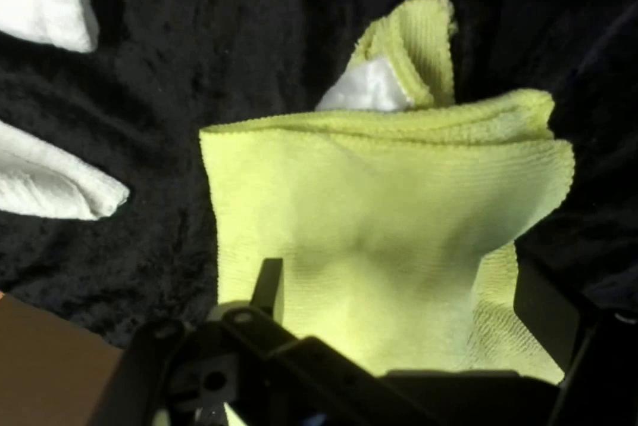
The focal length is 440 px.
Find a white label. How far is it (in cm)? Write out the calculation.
Position in the image: (367, 86)
Endpoints: (363, 110), (364, 63)
Apparent size = √((364 - 363)² + (110 - 63)²) = 47 px
True size ≈ 1.5 cm
Depth = focal length × true size / apparent size = 440 × 1.5 / 47 = 14.0 cm
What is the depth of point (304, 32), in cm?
16.1
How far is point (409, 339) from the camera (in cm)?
17.0
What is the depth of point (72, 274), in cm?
24.5
